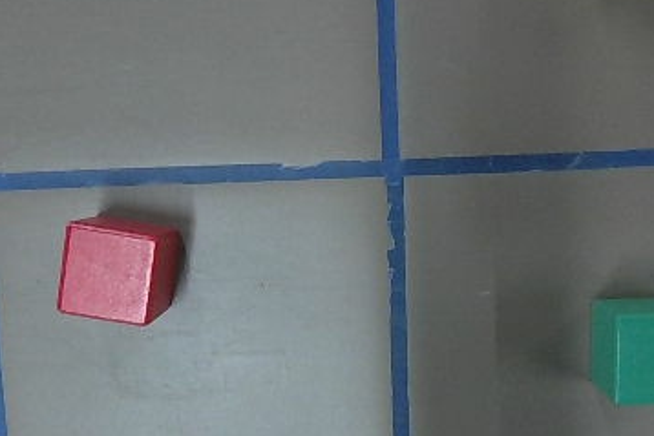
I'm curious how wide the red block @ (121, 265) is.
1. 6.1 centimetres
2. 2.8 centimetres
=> 1. 6.1 centimetres
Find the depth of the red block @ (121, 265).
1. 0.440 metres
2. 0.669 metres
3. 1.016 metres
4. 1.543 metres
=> 1. 0.440 metres
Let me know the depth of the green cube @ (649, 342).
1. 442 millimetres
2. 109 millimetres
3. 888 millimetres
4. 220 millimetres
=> 1. 442 millimetres
